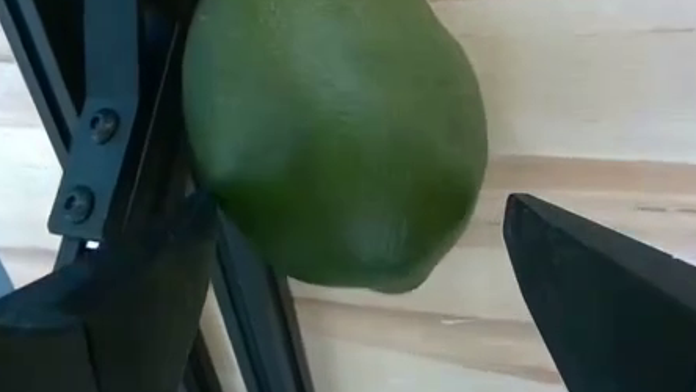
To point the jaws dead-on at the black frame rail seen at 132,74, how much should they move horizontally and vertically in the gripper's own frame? left 5.0 centimetres / up 2.8 centimetres
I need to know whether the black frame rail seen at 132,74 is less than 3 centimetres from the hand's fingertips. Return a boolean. false
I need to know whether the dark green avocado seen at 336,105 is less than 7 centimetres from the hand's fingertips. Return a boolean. true
